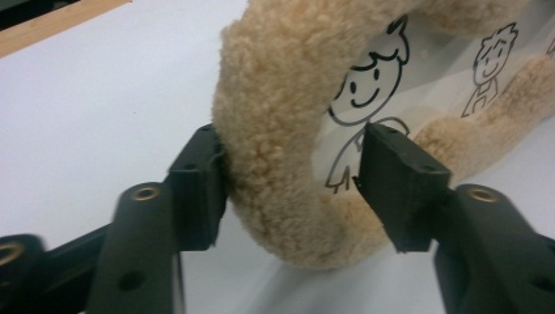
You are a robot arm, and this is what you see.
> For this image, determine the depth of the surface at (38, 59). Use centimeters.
About 25 centimeters
